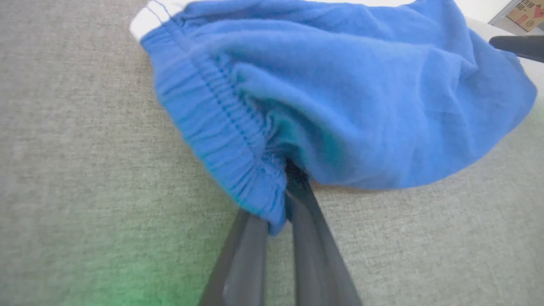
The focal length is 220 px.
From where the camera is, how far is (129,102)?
0.093m

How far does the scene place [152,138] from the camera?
0.090m

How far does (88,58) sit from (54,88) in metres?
0.021

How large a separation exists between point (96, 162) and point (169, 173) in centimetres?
2.7

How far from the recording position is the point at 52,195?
0.239 feet

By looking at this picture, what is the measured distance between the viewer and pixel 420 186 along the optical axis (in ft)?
0.379

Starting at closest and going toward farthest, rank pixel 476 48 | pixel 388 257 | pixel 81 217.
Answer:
pixel 81 217, pixel 388 257, pixel 476 48

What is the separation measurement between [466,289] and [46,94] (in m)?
0.212

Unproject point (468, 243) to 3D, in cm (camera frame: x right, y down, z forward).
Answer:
(10.3, 4.8, 11.0)

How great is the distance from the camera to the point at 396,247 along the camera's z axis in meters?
0.099

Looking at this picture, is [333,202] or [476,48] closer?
[333,202]

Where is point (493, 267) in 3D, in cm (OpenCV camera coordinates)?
(11.8, 6.2, 11.0)

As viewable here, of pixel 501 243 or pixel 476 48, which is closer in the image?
pixel 501 243

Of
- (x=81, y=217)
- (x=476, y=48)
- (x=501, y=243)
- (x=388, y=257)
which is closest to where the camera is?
(x=81, y=217)

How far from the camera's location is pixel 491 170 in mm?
137

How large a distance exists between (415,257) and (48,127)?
0.168 metres

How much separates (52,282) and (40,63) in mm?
93

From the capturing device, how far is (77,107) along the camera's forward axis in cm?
8.7

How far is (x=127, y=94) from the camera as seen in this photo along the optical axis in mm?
94

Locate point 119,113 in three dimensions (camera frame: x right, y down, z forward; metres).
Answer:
(-0.066, -0.017, 0.090)

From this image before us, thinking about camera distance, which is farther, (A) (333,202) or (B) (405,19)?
(B) (405,19)

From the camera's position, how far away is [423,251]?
0.102 metres

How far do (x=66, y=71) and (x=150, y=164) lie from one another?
0.062m
